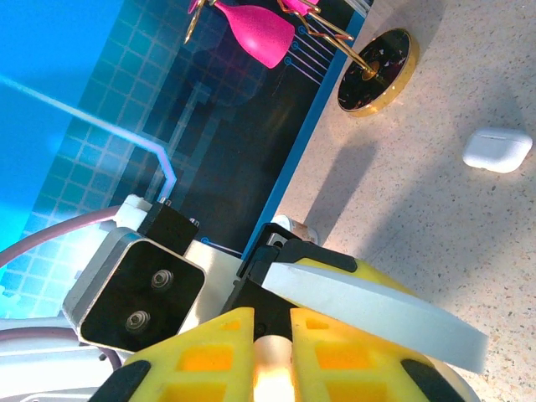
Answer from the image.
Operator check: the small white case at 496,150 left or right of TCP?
Confirmed: right.

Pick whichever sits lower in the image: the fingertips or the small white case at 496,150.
The fingertips are lower in the image.

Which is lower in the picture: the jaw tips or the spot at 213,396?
In the picture, the spot at 213,396 appears lower than the jaw tips.

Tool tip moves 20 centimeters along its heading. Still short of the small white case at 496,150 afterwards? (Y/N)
Y

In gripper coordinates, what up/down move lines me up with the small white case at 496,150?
Move 2.3 centimeters down.

